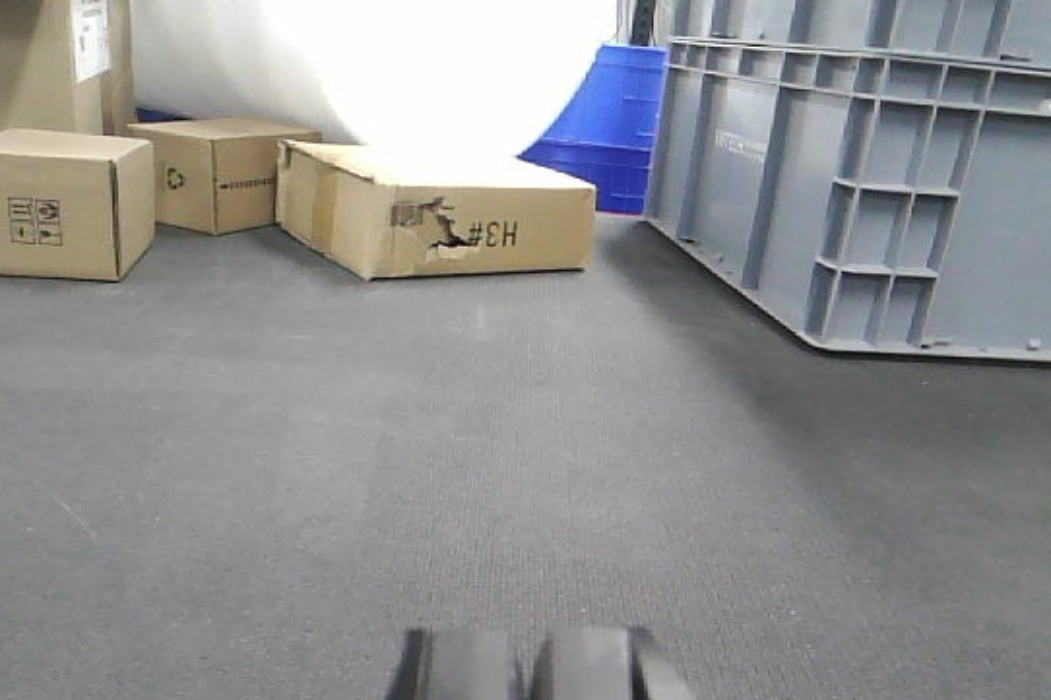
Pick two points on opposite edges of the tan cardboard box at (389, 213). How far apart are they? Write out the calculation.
Real size ≈ 32.6 cm
Opposite edges: (277, 207), (593, 225)
Size in the image = √((593 − 277)² + (225 − 207)²) = 317 px
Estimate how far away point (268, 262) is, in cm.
87.9
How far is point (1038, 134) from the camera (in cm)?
69.6
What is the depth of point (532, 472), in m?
0.523
